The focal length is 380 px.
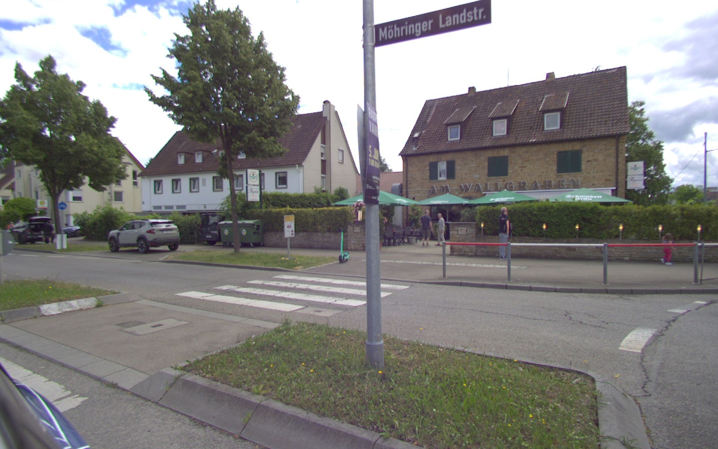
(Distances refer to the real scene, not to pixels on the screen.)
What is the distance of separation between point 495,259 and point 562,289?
5.06 meters

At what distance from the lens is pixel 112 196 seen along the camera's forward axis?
46609 mm

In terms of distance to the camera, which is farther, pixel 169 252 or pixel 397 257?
pixel 169 252

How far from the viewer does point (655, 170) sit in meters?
39.2

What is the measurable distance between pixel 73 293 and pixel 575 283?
10449 mm

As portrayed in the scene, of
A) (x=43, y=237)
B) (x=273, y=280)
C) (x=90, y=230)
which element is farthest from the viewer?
(x=90, y=230)

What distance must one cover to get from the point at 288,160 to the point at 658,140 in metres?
37.2

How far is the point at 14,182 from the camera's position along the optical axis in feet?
159

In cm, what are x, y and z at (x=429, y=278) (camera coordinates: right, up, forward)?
(182, -134, 987)

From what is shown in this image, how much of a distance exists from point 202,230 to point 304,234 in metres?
7.88

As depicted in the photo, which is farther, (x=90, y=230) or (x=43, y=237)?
(x=90, y=230)

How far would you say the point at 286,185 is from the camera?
33.8 m

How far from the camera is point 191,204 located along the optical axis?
3844cm

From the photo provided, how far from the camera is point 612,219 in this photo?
13.0 meters

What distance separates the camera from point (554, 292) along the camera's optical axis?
8.30 m

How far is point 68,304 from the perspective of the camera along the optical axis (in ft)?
21.7

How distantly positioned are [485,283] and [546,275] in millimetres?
2186

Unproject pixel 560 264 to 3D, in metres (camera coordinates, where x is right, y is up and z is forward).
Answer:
(6.21, -1.20, 11.93)

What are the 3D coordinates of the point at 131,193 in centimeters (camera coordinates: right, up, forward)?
(-2891, 386, 4865)

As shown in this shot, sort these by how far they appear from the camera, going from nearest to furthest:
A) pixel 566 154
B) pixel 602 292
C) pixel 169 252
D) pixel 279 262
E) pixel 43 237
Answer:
pixel 602 292 < pixel 279 262 < pixel 169 252 < pixel 566 154 < pixel 43 237

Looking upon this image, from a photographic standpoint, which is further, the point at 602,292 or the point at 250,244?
the point at 250,244

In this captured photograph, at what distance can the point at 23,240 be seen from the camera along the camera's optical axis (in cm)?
2703

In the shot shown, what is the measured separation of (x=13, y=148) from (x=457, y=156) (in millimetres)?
27968
